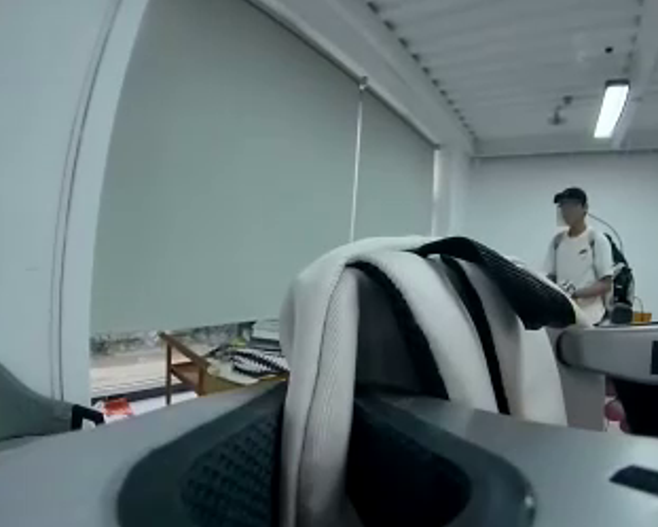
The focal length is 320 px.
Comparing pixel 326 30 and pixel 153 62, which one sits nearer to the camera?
pixel 153 62

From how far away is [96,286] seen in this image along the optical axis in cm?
104.5

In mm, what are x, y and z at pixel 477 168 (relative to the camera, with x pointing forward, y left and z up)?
(3911, -1977, 1227)

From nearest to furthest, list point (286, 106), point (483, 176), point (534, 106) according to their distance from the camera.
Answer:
point (286, 106), point (534, 106), point (483, 176)

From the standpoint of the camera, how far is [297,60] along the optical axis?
1.687 meters

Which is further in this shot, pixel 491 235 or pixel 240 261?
pixel 491 235

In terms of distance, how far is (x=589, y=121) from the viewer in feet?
9.299

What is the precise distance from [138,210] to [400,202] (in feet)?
7.512

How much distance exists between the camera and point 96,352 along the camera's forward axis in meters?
1.185

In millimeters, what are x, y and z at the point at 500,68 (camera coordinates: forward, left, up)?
(2289, -1518, 1647)

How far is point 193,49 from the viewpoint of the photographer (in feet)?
3.880

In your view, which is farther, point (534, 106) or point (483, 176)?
point (483, 176)

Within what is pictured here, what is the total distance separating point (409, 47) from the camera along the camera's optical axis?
2.184 m

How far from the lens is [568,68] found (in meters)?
2.069

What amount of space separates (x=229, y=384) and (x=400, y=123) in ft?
8.682

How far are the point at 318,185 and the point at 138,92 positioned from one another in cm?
117.8

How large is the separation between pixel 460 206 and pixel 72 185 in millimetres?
3792

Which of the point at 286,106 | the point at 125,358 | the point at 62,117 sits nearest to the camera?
the point at 62,117

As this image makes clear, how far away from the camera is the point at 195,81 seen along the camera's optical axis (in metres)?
1.228

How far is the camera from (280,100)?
163.7cm

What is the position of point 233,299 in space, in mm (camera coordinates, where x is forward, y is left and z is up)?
(1564, 476, -186)

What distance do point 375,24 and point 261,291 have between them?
76.48 inches

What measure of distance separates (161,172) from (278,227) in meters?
0.716
